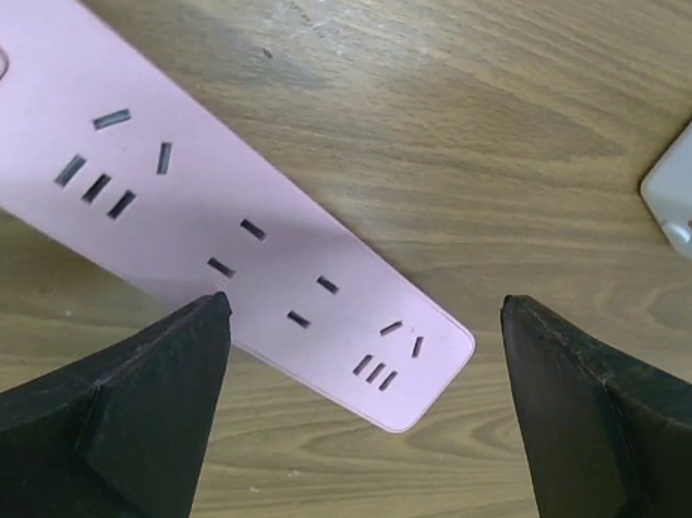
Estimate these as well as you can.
- Would the pink power strip get closer to the centre if the camera's view shifted left?
- yes
- If someone accidentally deleted half the image and the pink power strip survived, which half went, right or left?
- right
